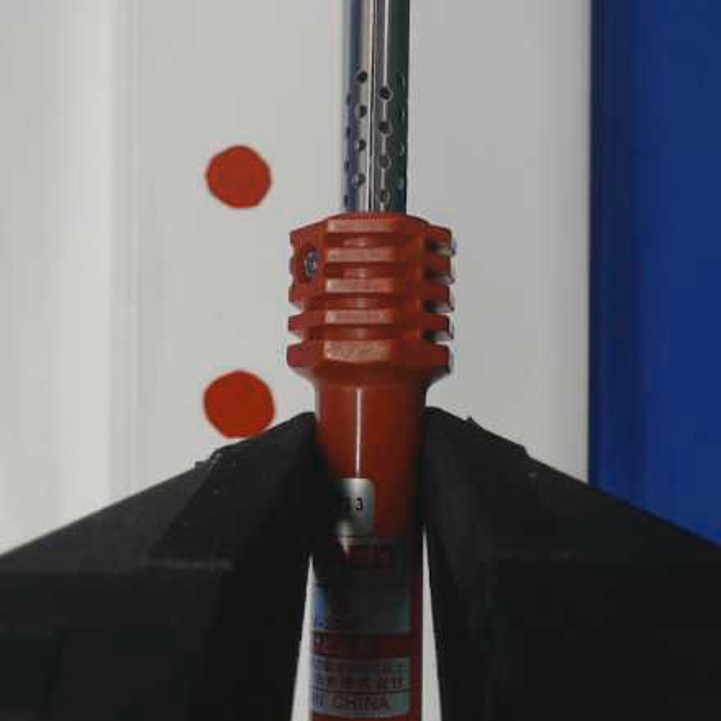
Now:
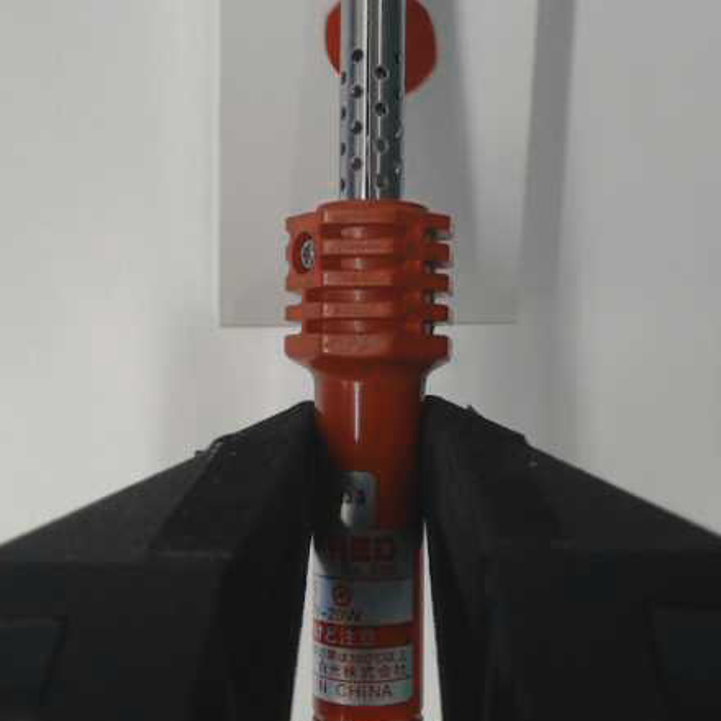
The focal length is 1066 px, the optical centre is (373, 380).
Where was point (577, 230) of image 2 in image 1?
hidden
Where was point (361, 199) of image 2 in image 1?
moved
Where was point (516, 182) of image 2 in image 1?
hidden
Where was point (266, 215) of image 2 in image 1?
hidden
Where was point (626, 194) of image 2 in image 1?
hidden
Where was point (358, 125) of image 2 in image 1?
moved
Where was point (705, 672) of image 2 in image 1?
on the gripper
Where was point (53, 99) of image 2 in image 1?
[23, 427]
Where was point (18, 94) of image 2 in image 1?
[0, 425]
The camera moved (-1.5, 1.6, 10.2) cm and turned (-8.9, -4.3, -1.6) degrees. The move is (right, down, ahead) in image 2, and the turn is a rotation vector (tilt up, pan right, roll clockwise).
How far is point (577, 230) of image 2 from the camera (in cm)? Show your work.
Match in image 1: hidden, so can't triangulate
Depth ≈ 21.5 cm
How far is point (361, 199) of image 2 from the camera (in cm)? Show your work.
Match in image 1: it moved, so can't triangulate
Depth ≈ 15.3 cm
